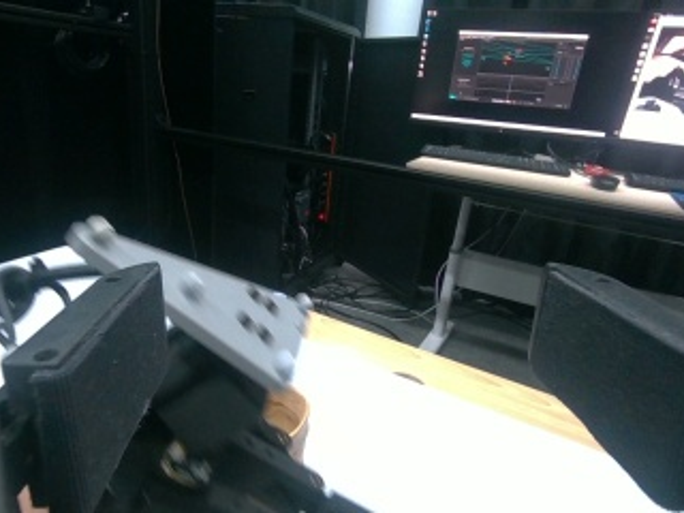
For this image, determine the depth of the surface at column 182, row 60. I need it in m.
~1.449 m
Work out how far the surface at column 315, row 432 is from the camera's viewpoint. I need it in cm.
~39.5 cm
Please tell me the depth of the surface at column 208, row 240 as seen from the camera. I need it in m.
~1.670 m
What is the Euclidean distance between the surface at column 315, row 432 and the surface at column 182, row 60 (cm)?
~140.1 cm
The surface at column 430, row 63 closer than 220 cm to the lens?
yes
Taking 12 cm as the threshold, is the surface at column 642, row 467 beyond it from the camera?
no
